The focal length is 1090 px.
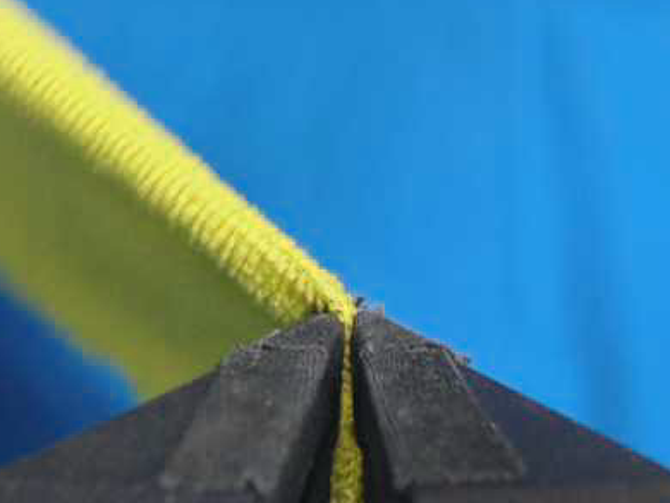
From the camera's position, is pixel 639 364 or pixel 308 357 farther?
pixel 639 364

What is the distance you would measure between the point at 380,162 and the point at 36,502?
27.7 centimetres

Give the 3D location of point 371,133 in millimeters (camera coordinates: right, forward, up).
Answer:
(12, 362, 39)

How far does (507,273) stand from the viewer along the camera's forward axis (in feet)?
1.12

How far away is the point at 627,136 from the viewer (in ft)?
1.19

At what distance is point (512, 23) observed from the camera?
38.1 cm

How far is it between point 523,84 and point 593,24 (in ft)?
0.12

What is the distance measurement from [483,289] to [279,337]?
20.1 cm

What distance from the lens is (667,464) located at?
31.8cm

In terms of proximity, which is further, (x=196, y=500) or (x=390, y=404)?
(x=390, y=404)

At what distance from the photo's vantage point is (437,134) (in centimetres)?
36.3

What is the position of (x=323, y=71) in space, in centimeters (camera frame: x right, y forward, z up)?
(-0.4, 37.2, 6.1)

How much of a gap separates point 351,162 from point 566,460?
0.27m

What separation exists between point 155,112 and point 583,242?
14.6 cm

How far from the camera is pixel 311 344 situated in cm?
14.4

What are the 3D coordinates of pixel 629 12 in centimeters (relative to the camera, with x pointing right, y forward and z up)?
(10.2, 38.4, 8.3)

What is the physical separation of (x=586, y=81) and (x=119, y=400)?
0.614 feet

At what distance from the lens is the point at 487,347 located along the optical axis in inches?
13.08

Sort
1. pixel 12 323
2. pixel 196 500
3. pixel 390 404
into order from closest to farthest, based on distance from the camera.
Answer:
pixel 196 500
pixel 390 404
pixel 12 323

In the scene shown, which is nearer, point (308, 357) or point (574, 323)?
point (308, 357)

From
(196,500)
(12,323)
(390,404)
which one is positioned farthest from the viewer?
(12,323)

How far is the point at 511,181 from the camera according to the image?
35.6 centimetres

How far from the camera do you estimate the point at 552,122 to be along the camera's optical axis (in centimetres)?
36.5
